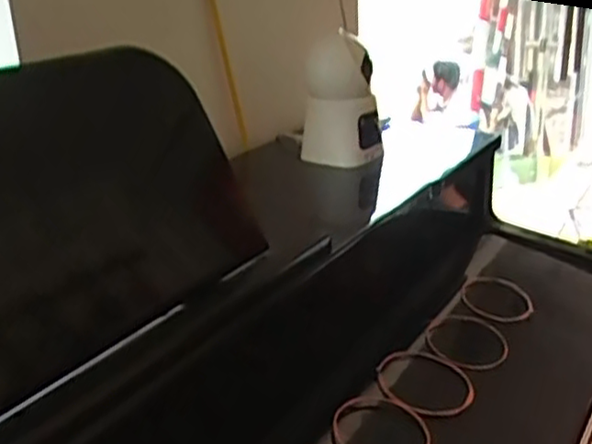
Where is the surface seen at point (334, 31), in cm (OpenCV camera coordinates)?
(3.9, -19.3, 72.7)

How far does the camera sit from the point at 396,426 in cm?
51.8

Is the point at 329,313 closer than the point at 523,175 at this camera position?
Yes

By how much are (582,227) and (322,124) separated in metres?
1.709

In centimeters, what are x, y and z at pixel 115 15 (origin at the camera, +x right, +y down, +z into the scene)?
(-19.9, -22.9, 80.3)

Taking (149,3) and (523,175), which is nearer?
(149,3)

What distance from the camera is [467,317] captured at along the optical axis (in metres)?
0.633

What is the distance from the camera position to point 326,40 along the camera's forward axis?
734 millimetres

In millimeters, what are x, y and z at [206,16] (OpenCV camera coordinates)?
(-91, -211, 741)

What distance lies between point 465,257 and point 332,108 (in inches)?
10.21

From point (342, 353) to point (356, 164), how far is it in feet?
0.628

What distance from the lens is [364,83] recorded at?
70.0cm

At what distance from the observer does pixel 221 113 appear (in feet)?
2.593

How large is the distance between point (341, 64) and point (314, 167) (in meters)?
0.109

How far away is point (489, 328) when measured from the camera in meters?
0.626

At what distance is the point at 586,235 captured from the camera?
2237 mm

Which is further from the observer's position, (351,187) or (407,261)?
(407,261)

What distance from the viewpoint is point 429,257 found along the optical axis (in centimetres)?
86.8

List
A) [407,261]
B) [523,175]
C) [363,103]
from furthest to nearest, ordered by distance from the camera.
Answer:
[523,175], [407,261], [363,103]

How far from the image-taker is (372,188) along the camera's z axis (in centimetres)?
74.3

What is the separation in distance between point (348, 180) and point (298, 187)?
72mm

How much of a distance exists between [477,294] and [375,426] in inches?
9.61

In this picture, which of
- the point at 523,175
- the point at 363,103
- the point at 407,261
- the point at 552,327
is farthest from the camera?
the point at 523,175
